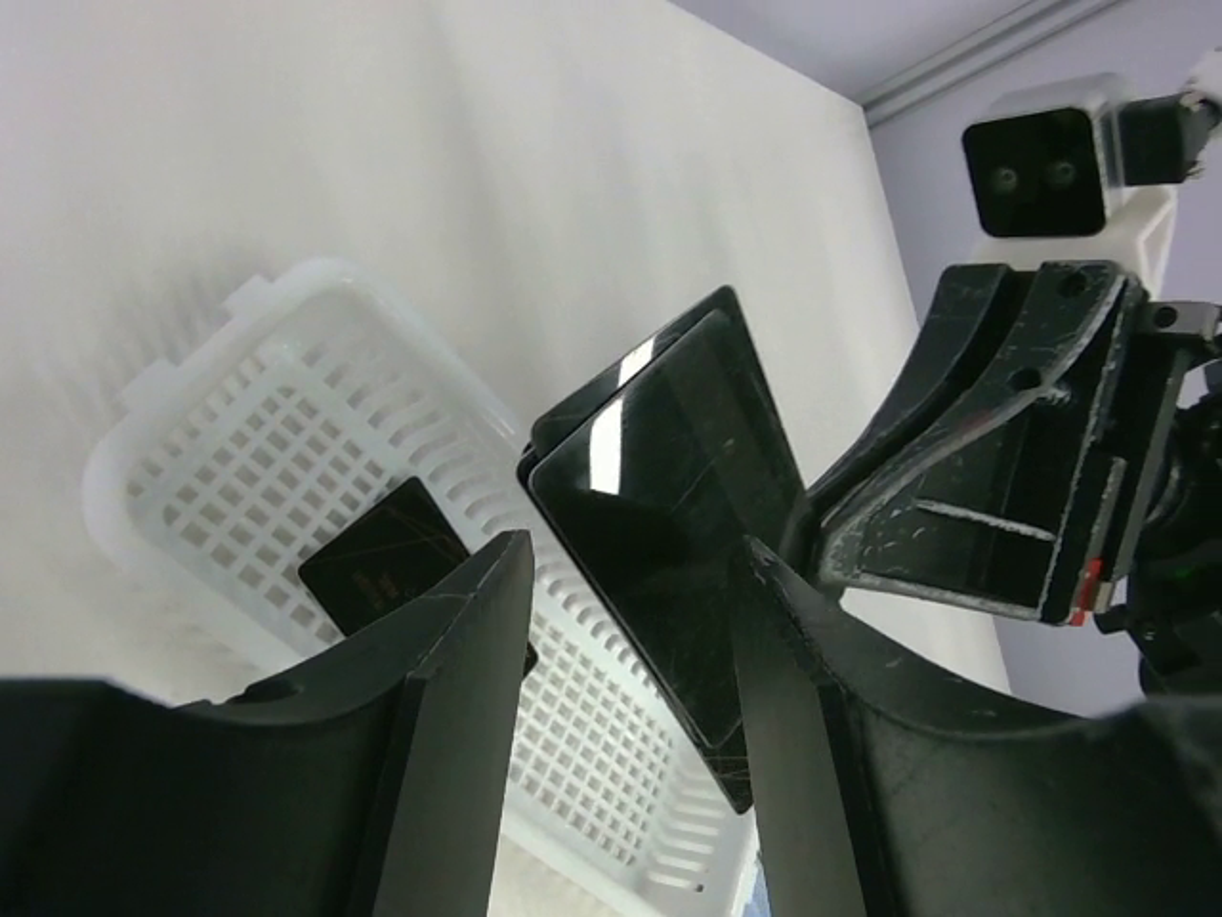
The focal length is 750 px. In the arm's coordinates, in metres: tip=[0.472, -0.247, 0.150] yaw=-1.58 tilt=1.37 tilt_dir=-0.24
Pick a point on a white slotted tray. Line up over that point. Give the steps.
White slotted tray: at (249, 449)
Where the gripper would land: (625, 555)
Gap right in the picture ≈ -0.034 m
Gap up in the picture ≈ 0.049 m
Picture right, in the arm's axes = (cos(yaw), sin(yaw)) = (cos(-1.58), sin(-1.58)) = (-0.009, -1.000)
Picture up, in the arm's axes = (-sin(yaw), cos(yaw)) = (1.000, -0.009)
Move = gap right × picture right + gap up × picture up = -0.034 × (-0.009, -1.000) + 0.049 × (1.000, -0.009) = (0.049, 0.034) m
New position = tip + move = (0.472, -0.247) + (0.049, 0.034) = (0.521, -0.213) m
Length of the move = √(0.049² + 0.034²) = 0.060 m
Lined up before the move (within 0.02 m)? 0.060 ≥ 0.02, so no
